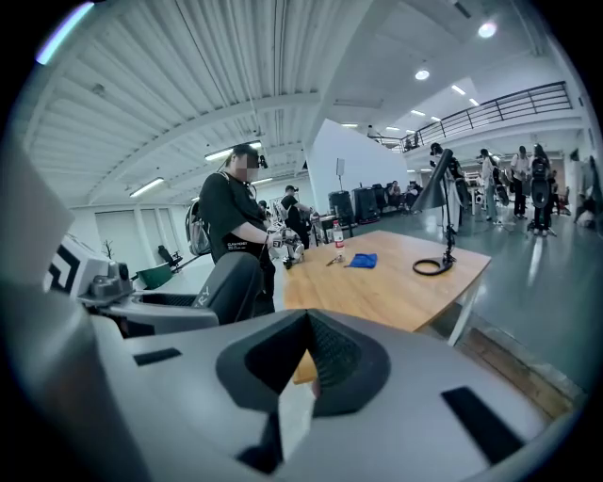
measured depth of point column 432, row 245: 0.73 meters
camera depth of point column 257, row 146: 2.60 meters
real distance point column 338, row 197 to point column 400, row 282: 3.45 meters
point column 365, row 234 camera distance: 1.31 meters
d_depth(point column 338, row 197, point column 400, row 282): 3.14 meters
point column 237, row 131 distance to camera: 2.33 meters
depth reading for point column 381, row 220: 3.98 meters
